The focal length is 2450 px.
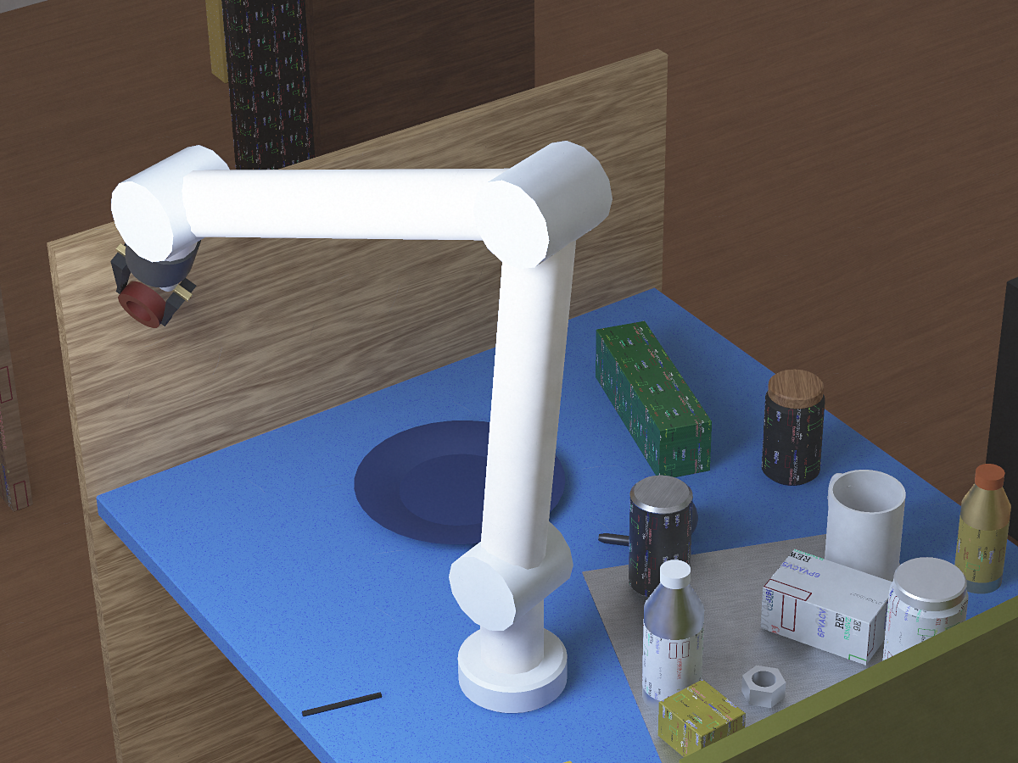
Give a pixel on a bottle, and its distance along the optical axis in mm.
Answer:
[983,531], 2575 mm

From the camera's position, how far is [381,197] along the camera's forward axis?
2223 mm

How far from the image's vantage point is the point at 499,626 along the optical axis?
2.412 m

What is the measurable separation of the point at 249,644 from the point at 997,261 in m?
2.544

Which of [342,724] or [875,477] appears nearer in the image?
[342,724]

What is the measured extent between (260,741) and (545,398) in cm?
102.5

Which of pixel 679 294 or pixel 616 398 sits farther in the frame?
pixel 679 294

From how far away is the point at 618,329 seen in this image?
293.8 cm

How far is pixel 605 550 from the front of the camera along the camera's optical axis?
269.2 cm

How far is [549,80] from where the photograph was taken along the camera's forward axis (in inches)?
212.99

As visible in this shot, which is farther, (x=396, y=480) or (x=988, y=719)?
(x=396, y=480)

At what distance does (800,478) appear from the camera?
277.6 cm

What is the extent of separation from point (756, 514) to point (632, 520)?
0.728ft

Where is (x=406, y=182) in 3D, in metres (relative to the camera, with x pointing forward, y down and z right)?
(2.215, -0.180, -0.092)

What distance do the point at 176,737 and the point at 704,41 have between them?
115.35 inches

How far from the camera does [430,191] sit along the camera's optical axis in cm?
219.7

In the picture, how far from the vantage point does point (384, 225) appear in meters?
2.230

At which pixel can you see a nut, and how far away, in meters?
(763, 686), 2.497 meters

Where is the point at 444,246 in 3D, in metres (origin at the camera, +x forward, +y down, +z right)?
(2.914, -0.161, -0.076)
